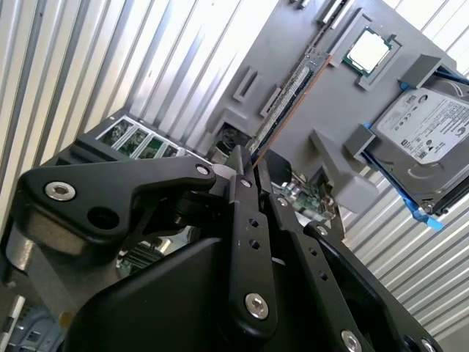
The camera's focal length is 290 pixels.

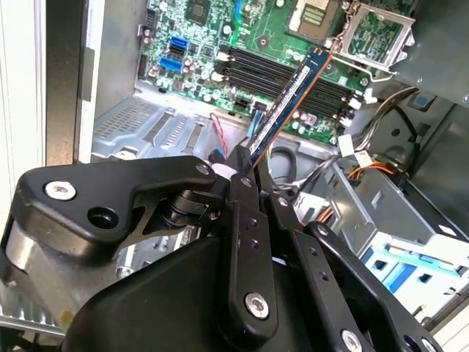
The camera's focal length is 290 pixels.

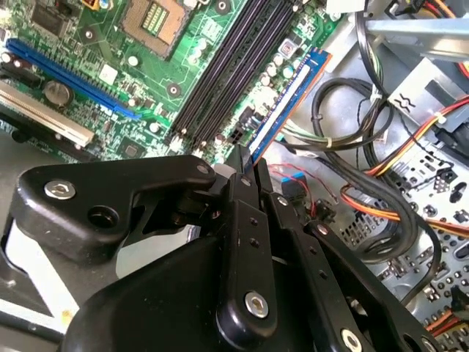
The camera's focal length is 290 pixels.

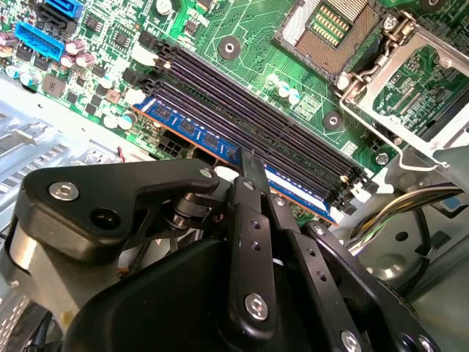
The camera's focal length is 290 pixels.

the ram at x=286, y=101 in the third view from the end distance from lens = 14.3 centimeters
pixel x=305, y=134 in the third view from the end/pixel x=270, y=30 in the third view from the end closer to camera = pixel x=270, y=30 in the third view from the end
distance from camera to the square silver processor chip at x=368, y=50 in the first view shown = 30.3 centimeters
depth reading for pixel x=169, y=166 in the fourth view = 10.4 centimeters
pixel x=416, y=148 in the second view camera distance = 35.6 centimeters
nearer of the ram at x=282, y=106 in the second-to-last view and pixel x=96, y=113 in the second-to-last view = the ram at x=282, y=106 in the second-to-last view
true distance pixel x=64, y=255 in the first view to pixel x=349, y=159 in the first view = 36.4 centimeters
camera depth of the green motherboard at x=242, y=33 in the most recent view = 15.4 centimeters
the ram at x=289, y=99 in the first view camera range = 13.7 centimeters
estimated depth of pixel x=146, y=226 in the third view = 9.9 centimeters
